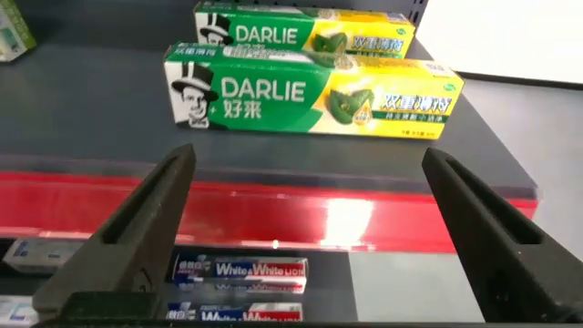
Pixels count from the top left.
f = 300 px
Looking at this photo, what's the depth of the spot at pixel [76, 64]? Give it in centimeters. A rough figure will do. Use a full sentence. The distance between the lens and the spot at pixel [76, 64] is 26 centimeters.
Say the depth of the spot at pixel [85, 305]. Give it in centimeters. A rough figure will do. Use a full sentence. The spot at pixel [85, 305] is at a depth of 6 centimeters.
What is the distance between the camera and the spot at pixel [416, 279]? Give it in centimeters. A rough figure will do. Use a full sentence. The spot at pixel [416, 279] appears at a camera distance of 111 centimeters.
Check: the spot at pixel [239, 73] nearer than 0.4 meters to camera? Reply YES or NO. YES
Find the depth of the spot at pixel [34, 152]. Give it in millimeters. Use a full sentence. In camera coordinates, the spot at pixel [34, 152] has a depth of 177 millimeters.
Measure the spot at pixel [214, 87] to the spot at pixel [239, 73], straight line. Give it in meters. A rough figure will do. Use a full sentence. The spot at pixel [214, 87] and the spot at pixel [239, 73] sit about 0.02 meters from each other.
